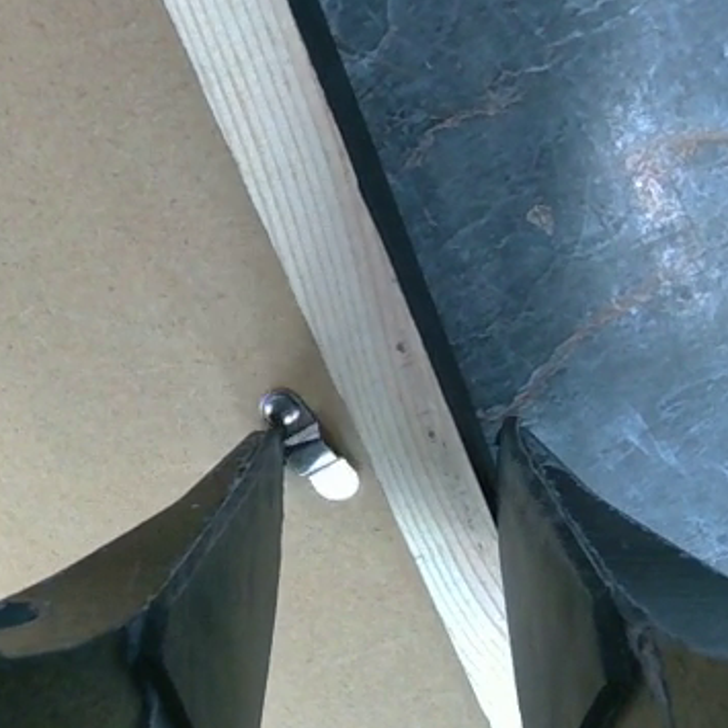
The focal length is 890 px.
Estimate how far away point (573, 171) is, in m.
0.137
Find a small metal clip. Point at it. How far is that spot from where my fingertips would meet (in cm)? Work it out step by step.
Where the fingertips would meet: at (389, 447), depth ≈ 15.0 cm
Small metal clip: at (310, 456), depth ≈ 15.7 cm
Forward = object depth - fingertip depth = 15.7 - 15.0 = 0.7 cm
Right of the fingertips ≈ -1.4 cm
Down from the fingertips ≈ 0.2 cm
Distance = √(forward² + right² + down²) = √(0.7² + (-1.4)² + 0.2²) = 1.6 cm
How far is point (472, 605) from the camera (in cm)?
16.5
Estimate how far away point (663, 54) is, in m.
0.129
